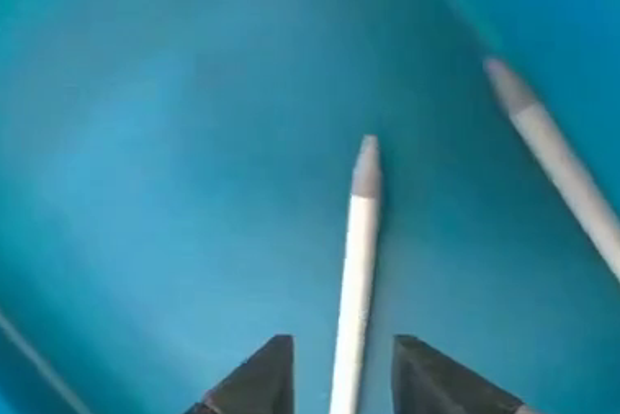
- Relative to the hand, does the pen at <534, 123> fall on the left or right?
- Right.
- Estimate how much forward motion is left before the fingertips come level with the pen at <534, 123>. Answer in millimeters.
- 36 millimeters.
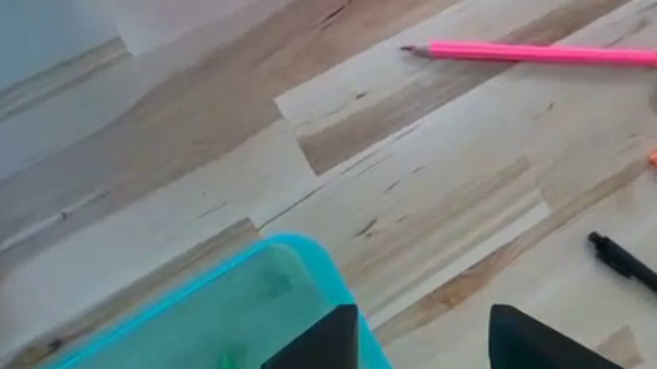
- Relative to the hand, does the black pen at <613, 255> fall on the left or right?
- Right.
- Estimate how much forward motion is left before the fingertips come level with the black pen. Answer in millimeters.
- 205 millimeters.
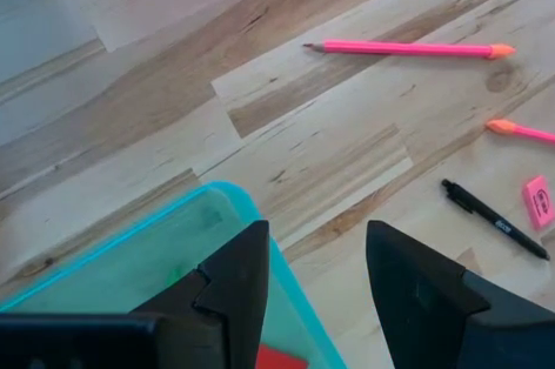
- Relative to the hand, does the black pen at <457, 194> fall on the left or right?
- Right.
- Estimate how much forward motion is left before the fingertips come level with the red eraser at <539, 203>. Answer in millimeters.
- 224 millimeters.
